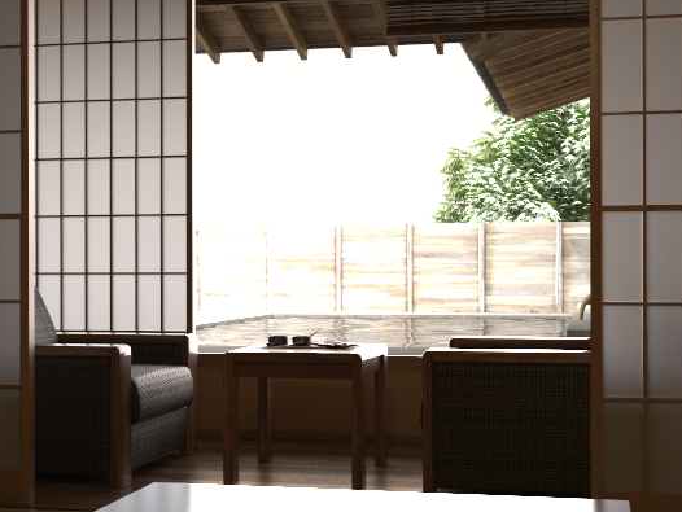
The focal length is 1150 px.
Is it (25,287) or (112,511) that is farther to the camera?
(25,287)

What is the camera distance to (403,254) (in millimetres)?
11545

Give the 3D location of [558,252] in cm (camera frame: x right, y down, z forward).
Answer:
(212, -4, 1118)

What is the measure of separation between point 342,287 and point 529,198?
184 inches

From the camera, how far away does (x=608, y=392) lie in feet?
20.3

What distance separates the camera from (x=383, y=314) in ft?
36.0

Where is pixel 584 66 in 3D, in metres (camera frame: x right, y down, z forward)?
(1.86, -1.45, 8.78)

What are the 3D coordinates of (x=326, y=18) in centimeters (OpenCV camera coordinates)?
(-9, -143, 695)

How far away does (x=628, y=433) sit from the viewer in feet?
20.2

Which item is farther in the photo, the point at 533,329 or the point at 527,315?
the point at 527,315

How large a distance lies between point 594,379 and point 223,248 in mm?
8636

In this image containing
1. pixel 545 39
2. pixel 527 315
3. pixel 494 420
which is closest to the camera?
pixel 494 420

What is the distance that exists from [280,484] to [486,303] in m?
7.23

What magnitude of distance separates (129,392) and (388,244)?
7.37 metres

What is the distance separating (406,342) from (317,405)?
1.88 m

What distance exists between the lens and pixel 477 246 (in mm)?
11380

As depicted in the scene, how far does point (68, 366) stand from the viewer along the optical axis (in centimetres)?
430

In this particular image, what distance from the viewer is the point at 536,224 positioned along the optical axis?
11.3m

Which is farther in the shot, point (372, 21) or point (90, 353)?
point (372, 21)

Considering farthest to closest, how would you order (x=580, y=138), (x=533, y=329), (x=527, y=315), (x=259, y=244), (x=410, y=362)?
(x=580, y=138)
(x=259, y=244)
(x=527, y=315)
(x=533, y=329)
(x=410, y=362)

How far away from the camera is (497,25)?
211 inches

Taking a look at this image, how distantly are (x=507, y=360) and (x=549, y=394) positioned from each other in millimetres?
180

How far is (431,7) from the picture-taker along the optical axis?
5.42 m
